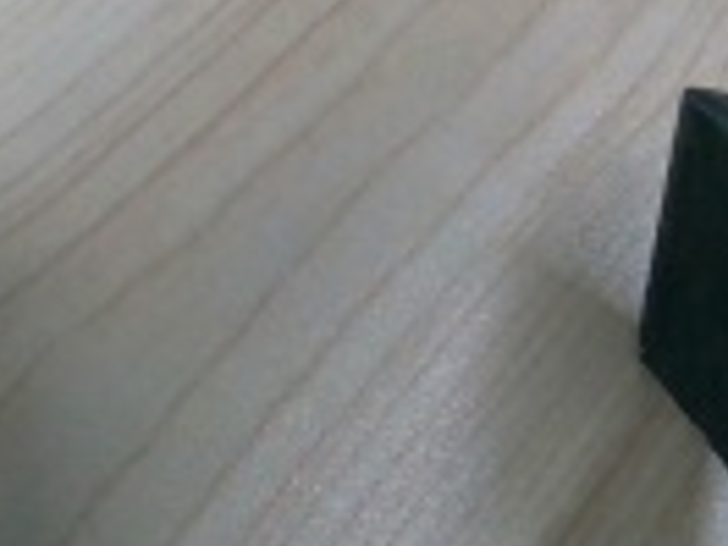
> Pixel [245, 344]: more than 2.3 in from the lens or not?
yes
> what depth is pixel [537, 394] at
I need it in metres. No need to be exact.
0.11
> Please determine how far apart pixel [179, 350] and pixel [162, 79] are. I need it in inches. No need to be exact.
1
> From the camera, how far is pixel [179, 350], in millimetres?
104
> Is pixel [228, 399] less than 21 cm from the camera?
yes
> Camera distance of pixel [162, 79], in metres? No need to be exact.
0.11
